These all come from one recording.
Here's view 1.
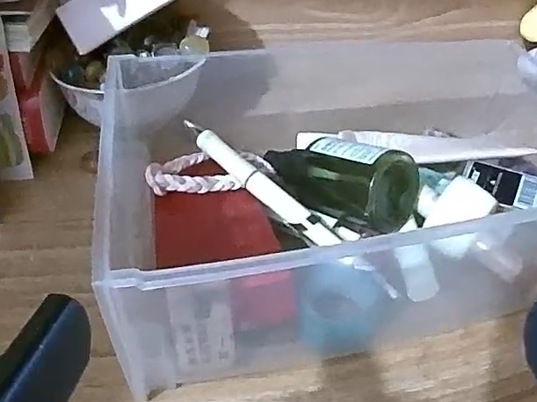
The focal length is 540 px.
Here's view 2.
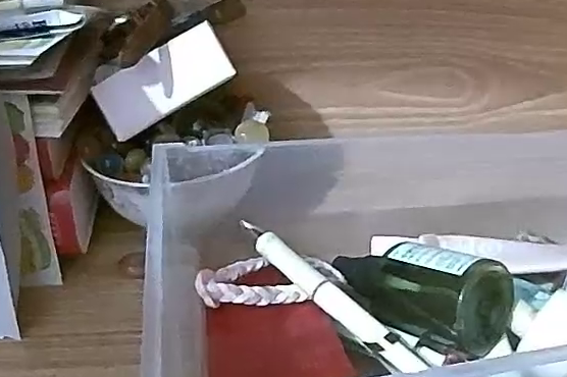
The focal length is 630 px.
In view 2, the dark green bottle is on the right.
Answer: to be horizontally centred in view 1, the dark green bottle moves left.
